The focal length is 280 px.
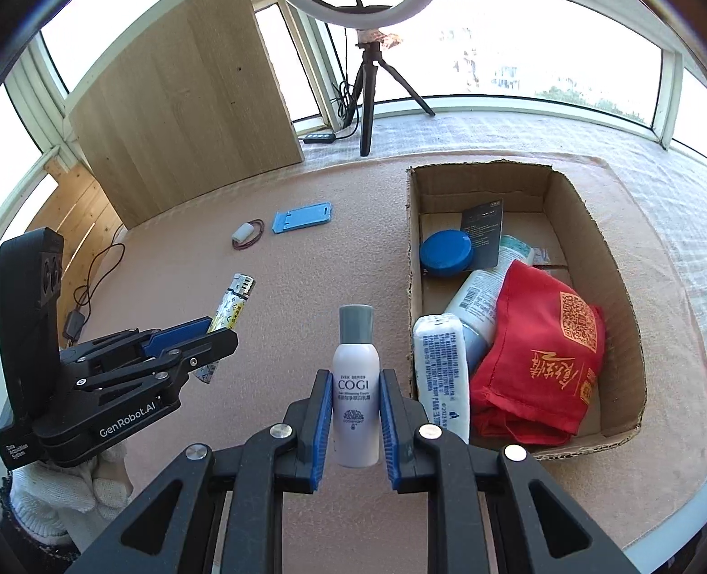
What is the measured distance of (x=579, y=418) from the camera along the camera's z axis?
0.417ft

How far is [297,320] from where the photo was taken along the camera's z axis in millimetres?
268

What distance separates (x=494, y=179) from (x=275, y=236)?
27.0cm

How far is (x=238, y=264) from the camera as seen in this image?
340 millimetres

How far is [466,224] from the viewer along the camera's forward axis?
268 millimetres

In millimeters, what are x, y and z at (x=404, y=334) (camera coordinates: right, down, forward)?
(43, 40, 233)

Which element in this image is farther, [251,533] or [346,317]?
[346,317]

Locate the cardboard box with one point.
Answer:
(621,309)

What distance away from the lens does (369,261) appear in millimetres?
286

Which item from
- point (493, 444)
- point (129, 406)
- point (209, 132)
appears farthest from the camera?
point (209, 132)

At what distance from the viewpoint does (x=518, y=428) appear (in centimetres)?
13.3

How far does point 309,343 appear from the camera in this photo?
0.823 ft

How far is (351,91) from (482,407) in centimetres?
50.2

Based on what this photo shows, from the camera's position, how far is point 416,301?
198mm

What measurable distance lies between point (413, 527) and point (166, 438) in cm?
26.9

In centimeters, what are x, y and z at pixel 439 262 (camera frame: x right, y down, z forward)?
(7.4, -2.1, 23.1)

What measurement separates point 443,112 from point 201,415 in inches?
24.77

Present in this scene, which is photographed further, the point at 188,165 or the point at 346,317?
the point at 188,165
